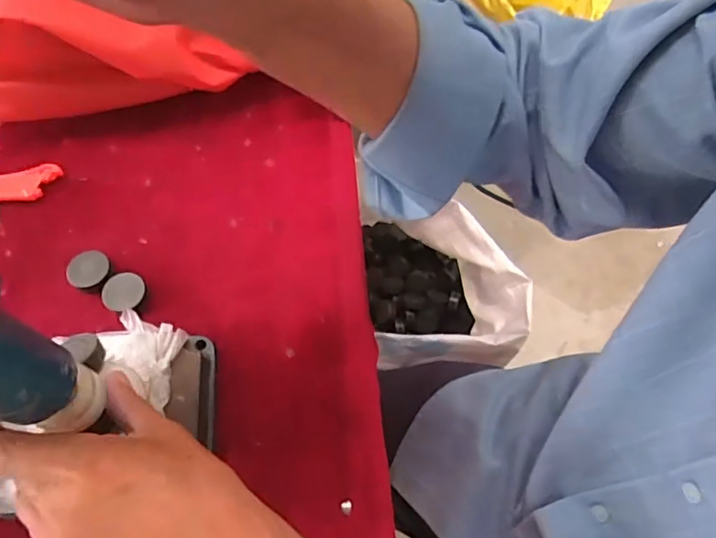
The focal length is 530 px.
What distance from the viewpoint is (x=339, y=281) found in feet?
1.406

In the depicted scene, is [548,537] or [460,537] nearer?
[548,537]

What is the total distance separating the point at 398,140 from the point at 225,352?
8.64 inches

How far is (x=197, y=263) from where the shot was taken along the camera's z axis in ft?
1.457

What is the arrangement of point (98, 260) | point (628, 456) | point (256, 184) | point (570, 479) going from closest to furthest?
point (628, 456) → point (570, 479) → point (98, 260) → point (256, 184)

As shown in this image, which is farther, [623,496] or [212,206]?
[212,206]

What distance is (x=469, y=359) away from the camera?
0.633 m

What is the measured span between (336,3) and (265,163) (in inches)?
11.43

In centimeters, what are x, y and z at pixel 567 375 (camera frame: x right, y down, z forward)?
(21.3, 10.8, 54.4)

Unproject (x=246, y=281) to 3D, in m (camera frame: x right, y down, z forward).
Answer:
(-0.091, 0.010, 0.434)

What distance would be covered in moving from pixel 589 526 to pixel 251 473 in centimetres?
23.3

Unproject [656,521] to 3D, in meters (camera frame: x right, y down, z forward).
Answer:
(0.179, 0.151, 0.320)

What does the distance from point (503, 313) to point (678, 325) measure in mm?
379

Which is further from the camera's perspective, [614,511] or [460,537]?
[460,537]

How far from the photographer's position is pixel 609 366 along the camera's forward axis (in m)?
0.321

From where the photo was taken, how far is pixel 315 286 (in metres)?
0.426

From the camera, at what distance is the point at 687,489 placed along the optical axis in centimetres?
29.2

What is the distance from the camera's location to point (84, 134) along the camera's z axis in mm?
496

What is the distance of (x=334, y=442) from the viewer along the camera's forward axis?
1.278ft

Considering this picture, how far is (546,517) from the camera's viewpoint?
1.253 feet

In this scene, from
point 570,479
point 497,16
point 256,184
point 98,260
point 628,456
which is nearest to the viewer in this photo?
point 628,456

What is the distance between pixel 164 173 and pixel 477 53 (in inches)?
12.11

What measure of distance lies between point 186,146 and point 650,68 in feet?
1.243
